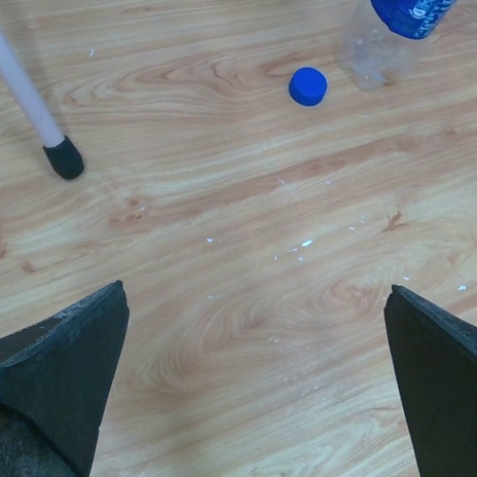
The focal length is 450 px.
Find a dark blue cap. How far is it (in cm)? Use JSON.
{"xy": [308, 84], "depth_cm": 35.5}
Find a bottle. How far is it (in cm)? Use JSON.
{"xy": [396, 16], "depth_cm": 31.0}
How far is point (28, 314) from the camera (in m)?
0.269
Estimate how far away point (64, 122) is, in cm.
31.5
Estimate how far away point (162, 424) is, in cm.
26.4
